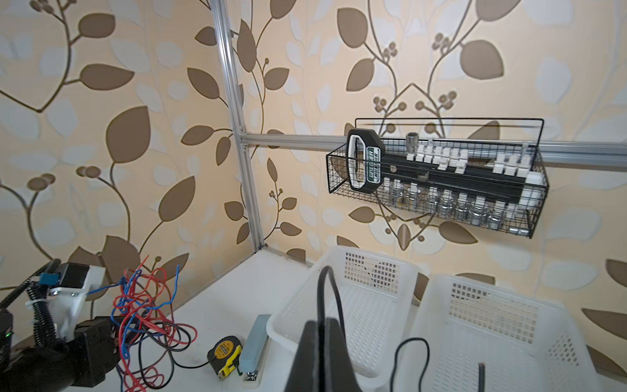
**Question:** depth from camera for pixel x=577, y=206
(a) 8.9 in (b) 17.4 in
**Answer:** (b)

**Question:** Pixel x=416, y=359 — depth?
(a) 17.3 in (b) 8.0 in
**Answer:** (a)

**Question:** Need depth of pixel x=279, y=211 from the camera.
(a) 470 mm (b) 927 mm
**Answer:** (b)

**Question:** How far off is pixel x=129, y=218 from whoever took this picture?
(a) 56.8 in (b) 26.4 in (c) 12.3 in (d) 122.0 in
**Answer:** (b)

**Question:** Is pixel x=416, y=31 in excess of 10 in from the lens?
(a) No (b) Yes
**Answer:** (b)

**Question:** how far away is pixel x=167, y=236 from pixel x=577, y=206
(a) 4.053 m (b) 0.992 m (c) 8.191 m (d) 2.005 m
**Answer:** (b)

